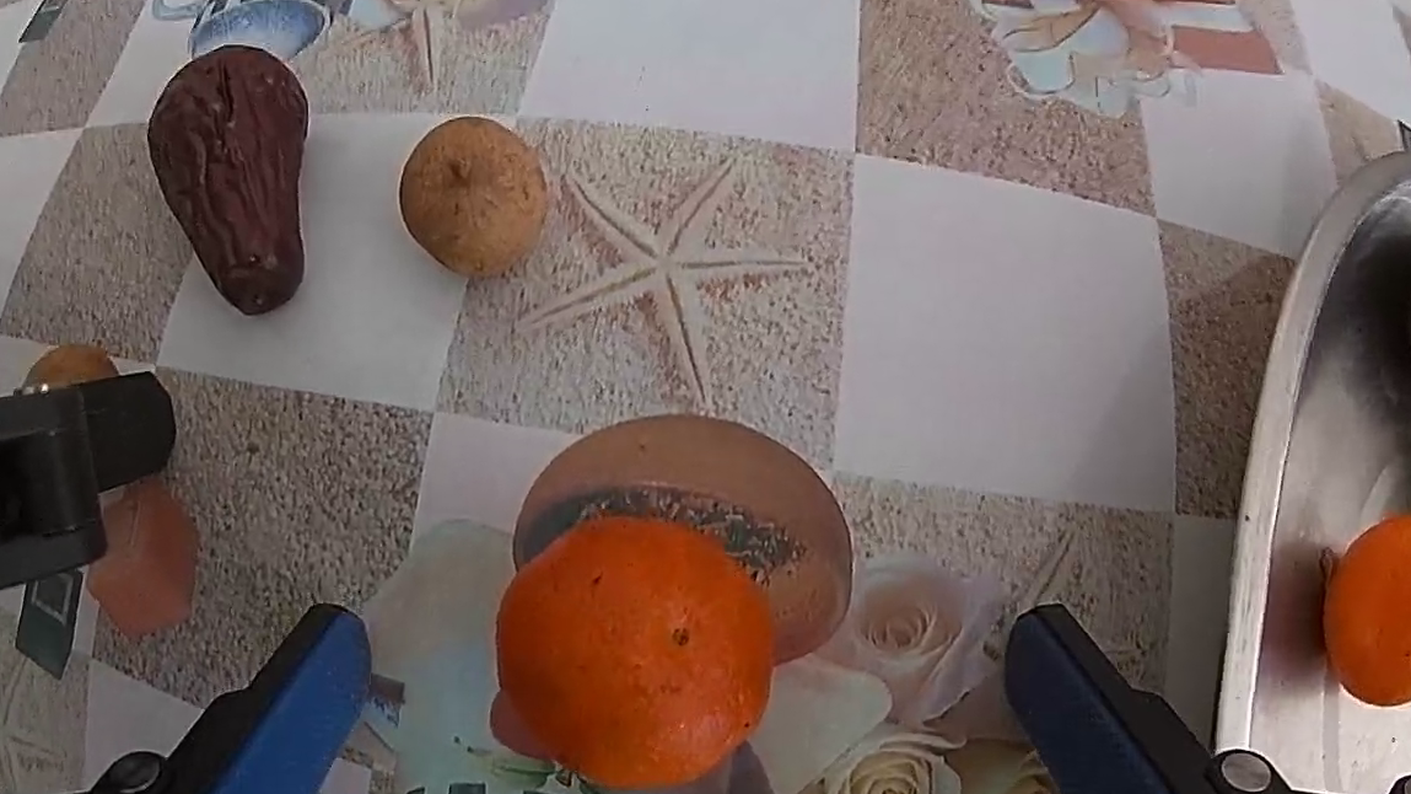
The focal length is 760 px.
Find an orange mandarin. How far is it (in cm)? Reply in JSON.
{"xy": [635, 652], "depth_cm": 8.5}
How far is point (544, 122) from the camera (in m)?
0.141
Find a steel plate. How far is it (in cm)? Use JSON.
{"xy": [1299, 461], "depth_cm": 11.5}
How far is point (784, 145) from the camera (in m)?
0.138
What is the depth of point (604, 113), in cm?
14.1
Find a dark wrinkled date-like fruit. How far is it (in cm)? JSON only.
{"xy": [232, 175], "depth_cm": 11.4}
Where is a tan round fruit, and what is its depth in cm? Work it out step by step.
Pixel: (472, 192)
Edges: (423, 249), (527, 144)
Size in the image = √((527 − 423)² + (249 − 144)²) = 148 px
Actual size ≈ 2.4 cm
Depth = focal length × actual size ÷ size in the image = 760 × 2.4 ÷ 148 = 12.3 cm
